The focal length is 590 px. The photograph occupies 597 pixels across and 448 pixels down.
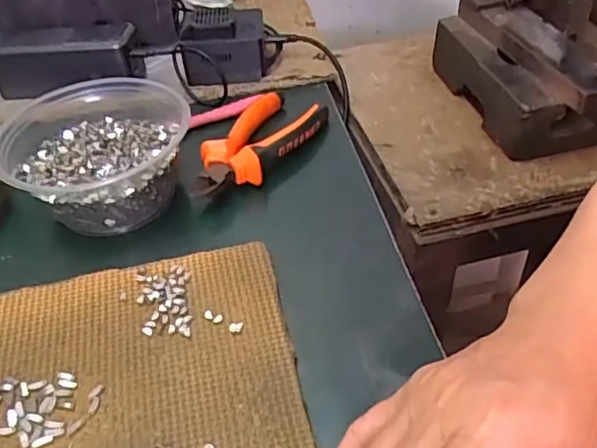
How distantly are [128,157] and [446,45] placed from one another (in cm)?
31.7

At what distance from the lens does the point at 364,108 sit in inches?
22.39

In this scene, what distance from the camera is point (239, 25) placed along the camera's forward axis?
1.804ft

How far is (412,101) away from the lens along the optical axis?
0.579m

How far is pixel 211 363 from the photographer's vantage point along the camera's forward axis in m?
0.337

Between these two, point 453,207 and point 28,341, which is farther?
point 453,207

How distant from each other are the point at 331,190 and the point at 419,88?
20.1cm

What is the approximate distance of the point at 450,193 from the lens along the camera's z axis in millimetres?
473

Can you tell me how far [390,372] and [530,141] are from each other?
0.258 m

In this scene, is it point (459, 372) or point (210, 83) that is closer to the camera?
point (459, 372)

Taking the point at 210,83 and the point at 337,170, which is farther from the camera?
the point at 210,83

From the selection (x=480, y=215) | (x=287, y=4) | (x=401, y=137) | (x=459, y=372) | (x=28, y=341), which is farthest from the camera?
(x=287, y=4)

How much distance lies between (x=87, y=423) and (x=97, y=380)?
0.026 m

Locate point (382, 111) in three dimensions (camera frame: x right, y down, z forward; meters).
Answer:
(0.081, -0.108, 0.566)

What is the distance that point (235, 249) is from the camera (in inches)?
15.83

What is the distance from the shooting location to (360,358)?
0.343 m

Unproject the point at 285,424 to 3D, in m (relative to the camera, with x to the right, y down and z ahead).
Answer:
(-0.007, 0.103, 0.308)

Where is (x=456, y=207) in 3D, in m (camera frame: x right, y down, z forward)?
(0.124, -0.013, 0.460)

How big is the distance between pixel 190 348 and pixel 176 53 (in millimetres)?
300

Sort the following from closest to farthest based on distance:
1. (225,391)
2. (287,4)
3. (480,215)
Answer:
(225,391) → (480,215) → (287,4)

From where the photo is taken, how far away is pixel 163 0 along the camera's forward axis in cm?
62.2

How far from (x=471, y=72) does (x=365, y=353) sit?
1.018 ft

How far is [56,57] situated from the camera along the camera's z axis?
53.8 centimetres
